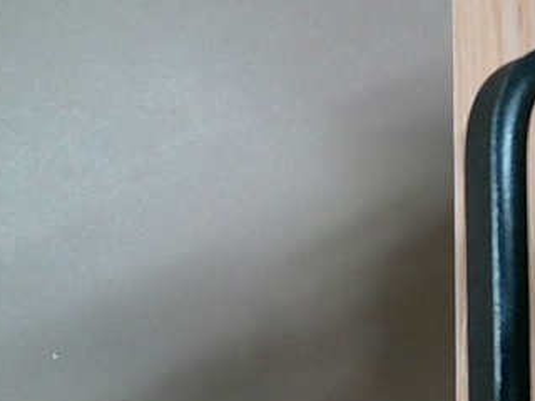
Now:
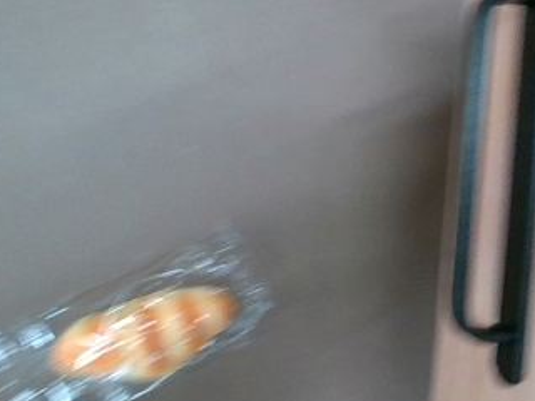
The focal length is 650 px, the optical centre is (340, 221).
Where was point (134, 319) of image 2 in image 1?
out of view
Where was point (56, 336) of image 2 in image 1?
out of view
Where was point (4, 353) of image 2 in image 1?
out of view
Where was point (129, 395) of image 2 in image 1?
out of view
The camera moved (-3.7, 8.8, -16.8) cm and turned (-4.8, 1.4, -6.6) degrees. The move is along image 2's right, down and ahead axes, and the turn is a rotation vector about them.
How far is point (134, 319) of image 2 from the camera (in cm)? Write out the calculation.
Match in image 1: out of view, so can't triangulate
Depth ≈ 49.4 cm
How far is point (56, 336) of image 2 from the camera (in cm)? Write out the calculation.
Match in image 1: out of view, so can't triangulate
Depth ≈ 48.5 cm
